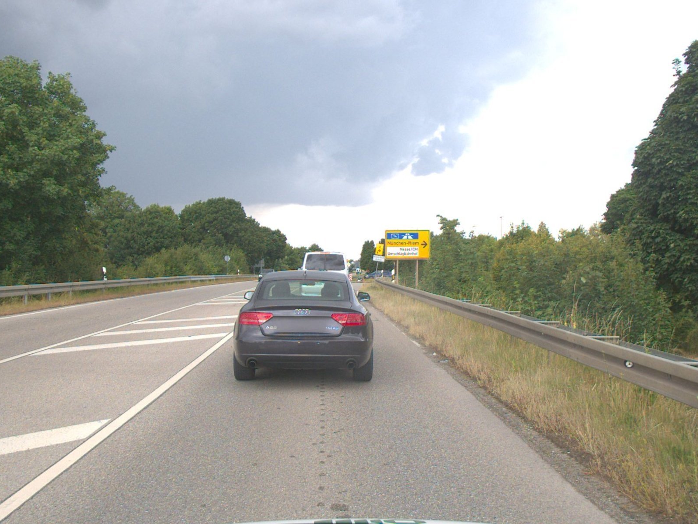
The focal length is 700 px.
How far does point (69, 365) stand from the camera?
10355mm

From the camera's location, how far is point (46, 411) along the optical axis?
23.6ft

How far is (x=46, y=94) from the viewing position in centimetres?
2862

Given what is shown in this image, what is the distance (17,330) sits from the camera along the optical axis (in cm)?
1526

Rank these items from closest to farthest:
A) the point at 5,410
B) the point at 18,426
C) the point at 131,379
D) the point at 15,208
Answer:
1. the point at 18,426
2. the point at 5,410
3. the point at 131,379
4. the point at 15,208

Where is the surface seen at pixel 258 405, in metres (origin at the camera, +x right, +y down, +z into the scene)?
(-0.98, 1.49, 7.63)

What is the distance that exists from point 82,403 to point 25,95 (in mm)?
23933

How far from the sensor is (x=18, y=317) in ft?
63.0

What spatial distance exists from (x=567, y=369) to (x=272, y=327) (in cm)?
364

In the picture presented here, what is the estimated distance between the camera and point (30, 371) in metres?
9.56

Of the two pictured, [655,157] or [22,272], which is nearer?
[655,157]

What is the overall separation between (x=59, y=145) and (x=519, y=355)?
2250cm

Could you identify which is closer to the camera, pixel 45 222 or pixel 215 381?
pixel 215 381

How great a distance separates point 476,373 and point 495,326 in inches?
91.3

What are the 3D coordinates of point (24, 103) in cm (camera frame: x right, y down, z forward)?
(-1336, -622, 2867)

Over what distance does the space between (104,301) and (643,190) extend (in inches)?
764

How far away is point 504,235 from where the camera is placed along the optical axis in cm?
5648

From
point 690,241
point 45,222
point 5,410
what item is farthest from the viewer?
point 45,222

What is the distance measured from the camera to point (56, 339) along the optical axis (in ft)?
44.8

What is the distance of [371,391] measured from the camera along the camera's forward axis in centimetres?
859

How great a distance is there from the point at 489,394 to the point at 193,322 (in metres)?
11.3

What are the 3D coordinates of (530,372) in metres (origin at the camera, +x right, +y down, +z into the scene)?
(2.19, 1.28, 8.59)

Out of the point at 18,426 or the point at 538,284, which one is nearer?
the point at 18,426
